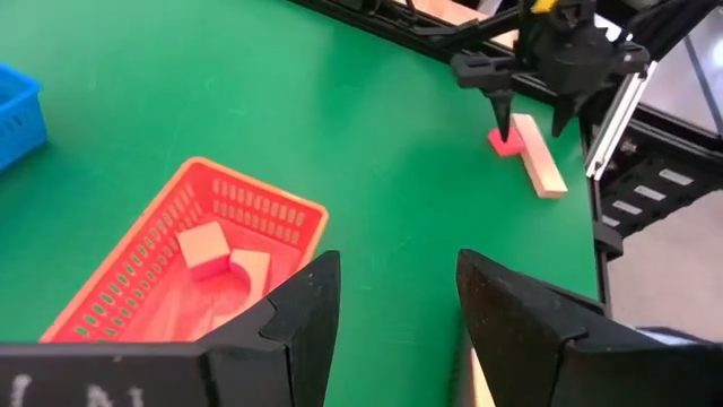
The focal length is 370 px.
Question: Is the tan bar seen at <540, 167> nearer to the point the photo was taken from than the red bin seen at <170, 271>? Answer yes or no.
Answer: No.

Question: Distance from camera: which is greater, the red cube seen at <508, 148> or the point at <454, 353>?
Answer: The red cube seen at <508, 148>.

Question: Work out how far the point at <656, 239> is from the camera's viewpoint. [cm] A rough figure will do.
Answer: About 160 cm.

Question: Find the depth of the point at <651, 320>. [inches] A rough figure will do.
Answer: About 54 in.

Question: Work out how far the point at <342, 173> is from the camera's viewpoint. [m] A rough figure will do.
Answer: About 0.37 m.

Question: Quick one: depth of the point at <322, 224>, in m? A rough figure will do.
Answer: About 0.27 m.

